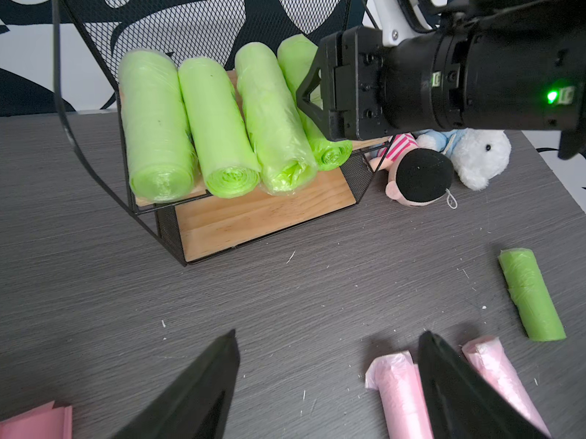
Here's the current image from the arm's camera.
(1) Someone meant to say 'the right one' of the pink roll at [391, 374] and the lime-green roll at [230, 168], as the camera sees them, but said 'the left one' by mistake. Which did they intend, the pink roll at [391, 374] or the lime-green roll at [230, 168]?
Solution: The pink roll.
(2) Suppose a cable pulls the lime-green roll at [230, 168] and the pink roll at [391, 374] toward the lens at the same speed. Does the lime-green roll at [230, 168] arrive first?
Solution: Yes.
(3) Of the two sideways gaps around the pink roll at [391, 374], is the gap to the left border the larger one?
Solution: Yes.
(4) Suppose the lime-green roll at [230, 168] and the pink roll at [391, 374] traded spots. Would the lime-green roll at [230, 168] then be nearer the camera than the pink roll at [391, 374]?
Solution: No.
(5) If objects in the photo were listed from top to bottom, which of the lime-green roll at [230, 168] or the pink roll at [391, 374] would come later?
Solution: The pink roll.
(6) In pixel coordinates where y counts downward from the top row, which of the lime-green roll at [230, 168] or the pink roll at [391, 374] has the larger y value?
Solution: The pink roll.
